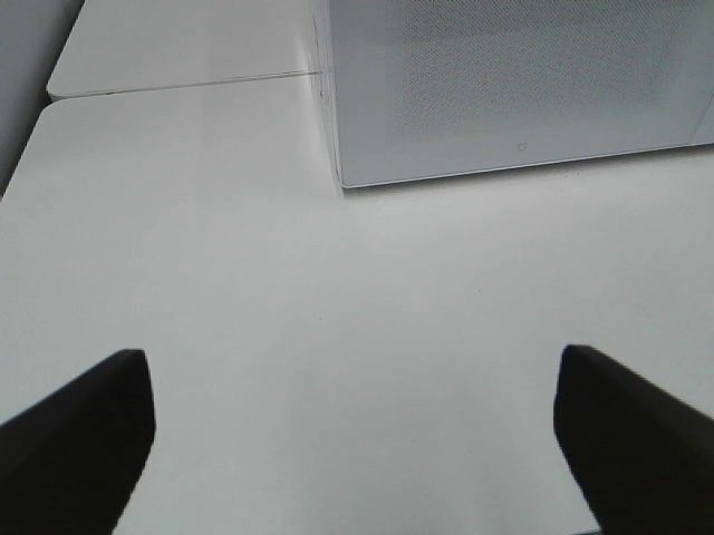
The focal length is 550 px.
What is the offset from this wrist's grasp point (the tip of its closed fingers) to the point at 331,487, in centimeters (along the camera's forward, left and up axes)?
(22.7, 1.4, -12.2)

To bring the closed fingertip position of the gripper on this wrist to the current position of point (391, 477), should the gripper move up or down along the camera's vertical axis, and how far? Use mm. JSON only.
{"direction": "down", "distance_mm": 116}

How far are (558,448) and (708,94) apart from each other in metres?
0.337

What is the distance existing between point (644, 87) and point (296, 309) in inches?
13.57

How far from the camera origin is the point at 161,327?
44.1cm

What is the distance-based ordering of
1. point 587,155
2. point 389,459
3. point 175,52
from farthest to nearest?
point 175,52 → point 587,155 → point 389,459

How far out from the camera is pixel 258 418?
383 millimetres

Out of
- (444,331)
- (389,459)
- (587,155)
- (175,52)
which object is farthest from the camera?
(175,52)

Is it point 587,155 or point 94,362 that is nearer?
point 94,362

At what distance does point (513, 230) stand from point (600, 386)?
39.6 centimetres

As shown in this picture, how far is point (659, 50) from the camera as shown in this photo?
0.441 m

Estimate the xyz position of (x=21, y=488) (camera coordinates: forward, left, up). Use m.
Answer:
(0.075, 0.045, -0.033)

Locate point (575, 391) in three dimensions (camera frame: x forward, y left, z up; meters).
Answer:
(0.112, -0.045, -0.030)

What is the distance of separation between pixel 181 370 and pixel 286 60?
0.449 m

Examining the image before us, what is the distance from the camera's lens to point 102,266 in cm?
49.0

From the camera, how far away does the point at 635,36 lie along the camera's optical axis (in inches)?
16.90

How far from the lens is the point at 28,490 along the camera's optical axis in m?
0.077

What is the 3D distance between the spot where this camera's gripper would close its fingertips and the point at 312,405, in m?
0.280

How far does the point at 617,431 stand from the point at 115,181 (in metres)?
0.564

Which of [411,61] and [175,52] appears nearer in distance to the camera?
[411,61]

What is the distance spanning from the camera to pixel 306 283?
0.462 m

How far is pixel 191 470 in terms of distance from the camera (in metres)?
0.361

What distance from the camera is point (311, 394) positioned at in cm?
39.3

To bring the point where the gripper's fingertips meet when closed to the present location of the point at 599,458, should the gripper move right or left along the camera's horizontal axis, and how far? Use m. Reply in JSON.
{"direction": "right", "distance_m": 0.046}

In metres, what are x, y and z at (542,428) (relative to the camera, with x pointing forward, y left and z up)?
(0.365, -0.123, -0.122)

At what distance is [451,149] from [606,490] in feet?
1.358

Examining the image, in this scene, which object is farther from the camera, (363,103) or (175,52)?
(175,52)
